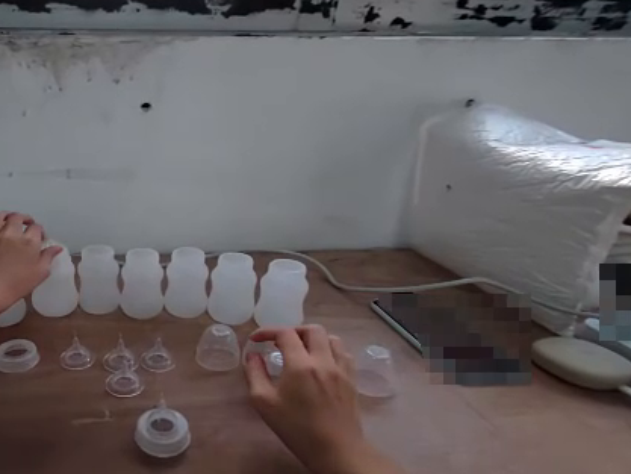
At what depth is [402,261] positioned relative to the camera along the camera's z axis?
33.10 inches

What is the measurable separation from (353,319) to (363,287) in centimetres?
10.0

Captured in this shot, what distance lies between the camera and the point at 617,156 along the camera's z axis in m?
0.622

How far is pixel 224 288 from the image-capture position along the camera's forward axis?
0.551m

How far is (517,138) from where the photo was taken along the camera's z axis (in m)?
0.698

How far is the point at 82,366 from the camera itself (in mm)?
450

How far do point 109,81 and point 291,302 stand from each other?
422 millimetres

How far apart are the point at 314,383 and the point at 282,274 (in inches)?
7.57

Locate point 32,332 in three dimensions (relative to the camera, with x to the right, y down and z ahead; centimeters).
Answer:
(-29.5, 14.3, 46.7)

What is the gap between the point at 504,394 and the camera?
55.0 cm

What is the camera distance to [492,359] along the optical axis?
1.949 ft

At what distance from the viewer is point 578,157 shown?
2.073 ft

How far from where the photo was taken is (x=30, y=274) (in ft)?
1.214

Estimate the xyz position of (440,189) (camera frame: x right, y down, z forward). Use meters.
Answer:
(0.157, -0.088, 0.759)

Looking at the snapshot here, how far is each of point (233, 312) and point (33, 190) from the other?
1.166ft

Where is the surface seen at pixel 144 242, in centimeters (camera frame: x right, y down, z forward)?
(-25.7, 1.5, 72.0)

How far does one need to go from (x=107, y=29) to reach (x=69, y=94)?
0.408 ft
